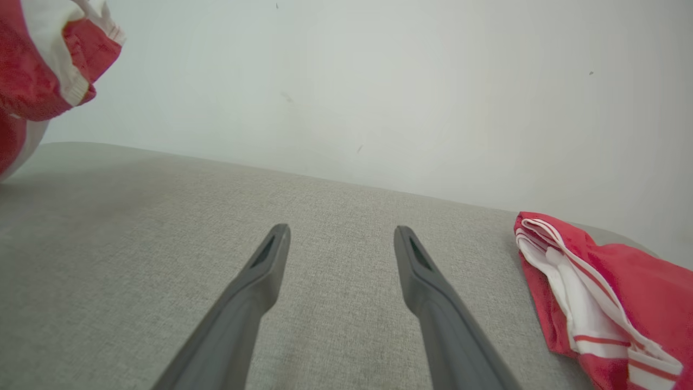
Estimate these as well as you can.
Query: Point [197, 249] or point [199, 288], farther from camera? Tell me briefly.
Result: Looks like point [197, 249].
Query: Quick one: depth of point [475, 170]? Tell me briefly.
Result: 55.0 centimeters or so.
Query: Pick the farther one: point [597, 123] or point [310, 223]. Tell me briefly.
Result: Point [597, 123] is the more distant one.
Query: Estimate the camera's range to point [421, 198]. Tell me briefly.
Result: 36.4 centimeters from the camera.
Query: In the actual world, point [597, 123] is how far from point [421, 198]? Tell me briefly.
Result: My estimate is 38.9 centimeters.
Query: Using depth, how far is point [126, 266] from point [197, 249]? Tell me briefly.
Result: ~5.1 centimeters
